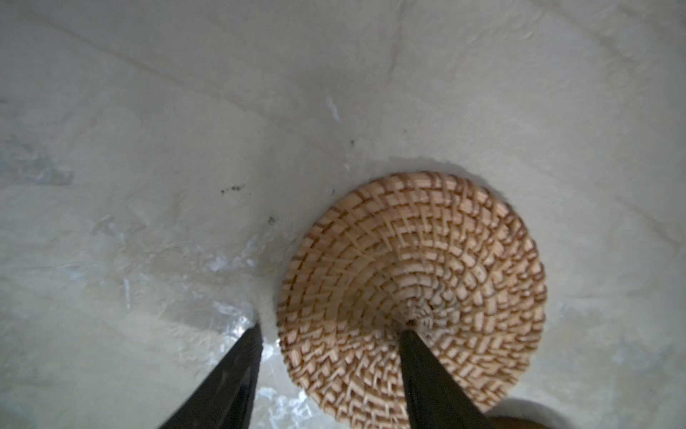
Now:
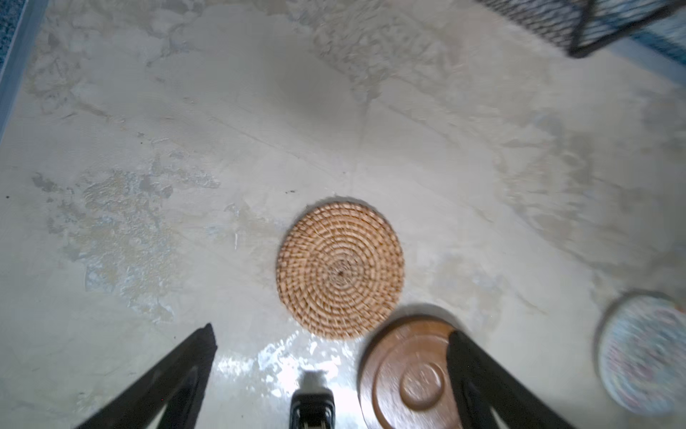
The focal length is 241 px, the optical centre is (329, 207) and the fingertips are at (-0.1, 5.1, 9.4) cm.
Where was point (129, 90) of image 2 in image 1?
out of view
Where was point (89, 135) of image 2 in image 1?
out of view
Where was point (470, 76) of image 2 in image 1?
out of view
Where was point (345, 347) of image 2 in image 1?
out of view
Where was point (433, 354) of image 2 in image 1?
out of view
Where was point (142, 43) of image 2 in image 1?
out of view
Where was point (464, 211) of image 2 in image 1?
[620, 223]
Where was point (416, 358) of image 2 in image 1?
out of view
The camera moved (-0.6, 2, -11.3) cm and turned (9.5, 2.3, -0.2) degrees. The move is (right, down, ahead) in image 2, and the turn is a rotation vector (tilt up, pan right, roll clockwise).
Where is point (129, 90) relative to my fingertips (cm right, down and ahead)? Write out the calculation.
In image 1: out of view, so can't triangulate
Depth by eye ≈ 18.7 cm
Right of the camera ≈ -15.6 cm
Down from the camera ≈ -8.5 cm
From the fingertips = (right, down, depth) − fingertips = (-15.6, -8.5, 18.7) − (-0.1, 5.1, 9.4) = (-15.5, -13.6, 9.3) cm
Between the fingers? no
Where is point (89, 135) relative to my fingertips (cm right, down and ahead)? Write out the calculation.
In image 1: out of view, so can't triangulate
Depth by eye ≈ 18.5 cm
Right of the camera ≈ -18.5 cm
Down from the camera ≈ -5.2 cm
From the fingertips = (right, down, depth) − fingertips = (-18.5, -5.2, 18.5) − (-0.1, 5.1, 9.4) = (-18.4, -10.3, 9.1) cm
Between the fingers? no
